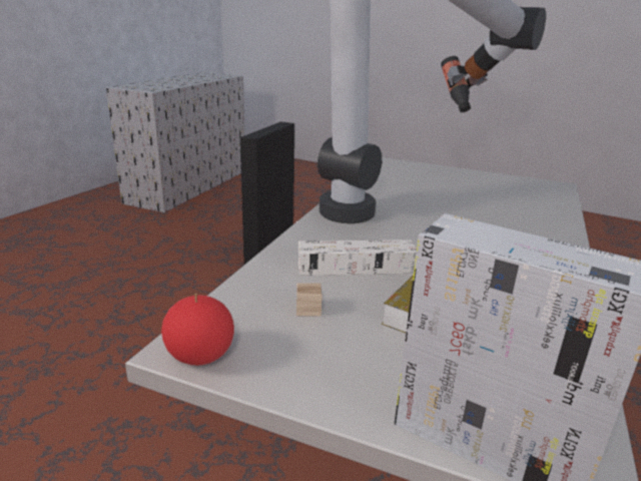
Q1. Depth of the block @ (x=308, y=299) from the viewer? (Unit: centimetres) Format: JSON
A1. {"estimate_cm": 66.4}

Q2. If you measured from the camera, would pixel (x=544, y=233) or the bottle @ (x=460, y=87) be closer? Format: JSON
A2. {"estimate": "pixel (x=544, y=233)"}

Q3. Let me know the depth of the box @ (x=356, y=257). (Unit: centimetres) Format: JSON
A3. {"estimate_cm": 77.4}

Q4. In this picture, how far from the camera is pixel (x=536, y=226)? (Unit: centimetres) Format: JSON
A4. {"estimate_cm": 99.6}

Q5. is pixel (x=315, y=226) nearer to camera compared to pixel (x=108, y=107)
Format: JSON
A5. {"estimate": true}

Q6. How far does pixel (x=243, y=386) lie from the point of view of this shot? (Unit: centimetres) Format: JSON
A6. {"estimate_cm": 54.6}

Q7. how far away is pixel (x=53, y=225) from the camera in this shot
(Unit: centimetres) Format: JSON
A7. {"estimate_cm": 252.1}

